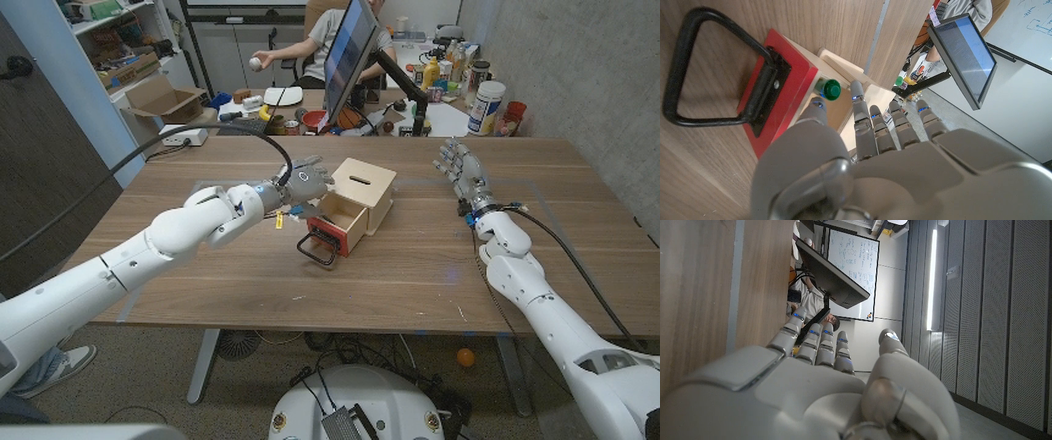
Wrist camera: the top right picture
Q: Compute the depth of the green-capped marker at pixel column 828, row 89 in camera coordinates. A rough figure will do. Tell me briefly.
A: 12 centimeters from the camera.
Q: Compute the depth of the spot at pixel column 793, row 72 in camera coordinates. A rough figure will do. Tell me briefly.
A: 13 centimeters from the camera.
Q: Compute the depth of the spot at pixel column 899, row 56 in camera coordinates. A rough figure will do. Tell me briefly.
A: 48 centimeters from the camera.
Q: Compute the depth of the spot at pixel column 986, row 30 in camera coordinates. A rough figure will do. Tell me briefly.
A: 134 centimeters from the camera.
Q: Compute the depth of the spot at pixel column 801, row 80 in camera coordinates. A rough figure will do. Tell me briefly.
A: 12 centimeters from the camera.
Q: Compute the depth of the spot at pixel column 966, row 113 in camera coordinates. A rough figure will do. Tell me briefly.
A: 195 centimeters from the camera.
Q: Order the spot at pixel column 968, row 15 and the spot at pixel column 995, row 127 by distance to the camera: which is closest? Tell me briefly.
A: Looks like the spot at pixel column 968, row 15.
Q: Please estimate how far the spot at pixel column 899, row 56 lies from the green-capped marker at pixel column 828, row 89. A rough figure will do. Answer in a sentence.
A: I get 44 centimeters.
